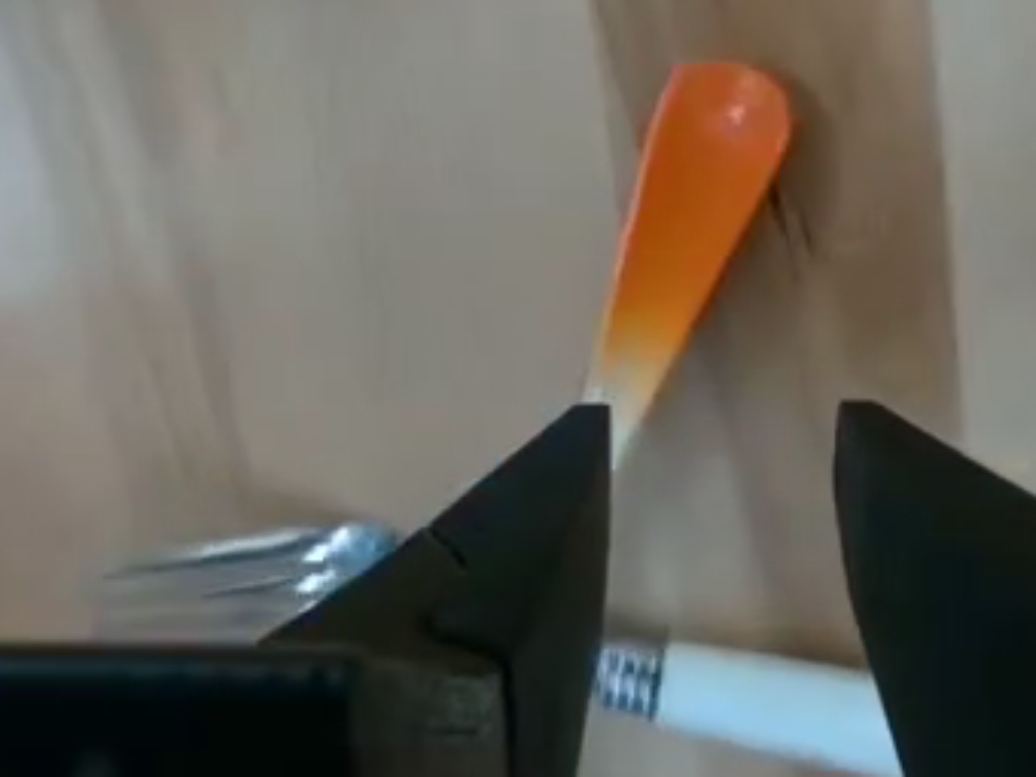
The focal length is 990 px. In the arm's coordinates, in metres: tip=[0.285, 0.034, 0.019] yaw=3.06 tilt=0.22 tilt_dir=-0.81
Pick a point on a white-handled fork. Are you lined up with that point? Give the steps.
White-handled fork: at (766, 699)
Where the gripper would land: (750, 394)
Gap right in the picture ≈ 0.003 m
Gap up in the picture ≈ -0.040 m
Picture right, in the arm's axes = (cos(yaw), sin(yaw)) = (cos(3.06), sin(3.06)) = (-0.997, 0.082)
Picture up, in the arm's axes = (-sin(yaw), cos(yaw)) = (-0.082, -0.997)
Move = gap right × picture right + gap up × picture up = 0.003 × (-0.997, 0.082) + (-0.040) × (-0.082, -0.997) = (0.000, 0.040) m
New position = tip + move = (0.285, 0.034) + (0.000, 0.040) = (0.285, 0.074) m
Length of the move = √(0.000² + 0.040²) = 0.040 m
Lined up (within 0.02 m)? 0.040 ≥ 0.02, so no
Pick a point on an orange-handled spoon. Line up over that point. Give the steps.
Orange-handled spoon: at (696, 181)
Where the gripper would land: (750, 394)
Gap right in the picture ≈ -0.006 m
Gap up in the picture ≈ 0.029 m
Picture right, in the arm's axes = (cos(yaw), sin(yaw)) = (cos(3.06), sin(3.06)) = (-0.997, 0.082)
Picture up, in the arm's axes = (-sin(yaw), cos(yaw)) = (-0.082, -0.997)
Move = gap right × picture right + gap up × picture up = -0.006 × (-0.997, 0.082) + 0.029 × (-0.082, -0.997) = (0.004, -0.029) m
New position = tip + move = (0.285, 0.034) + (0.004, -0.029) = (0.289, 0.005) m
Length of the move = √(0.004² + (-0.029)²) = 0.029 m
Already lined up (within 0.02 m)? 0.029 ≥ 0.02, so no
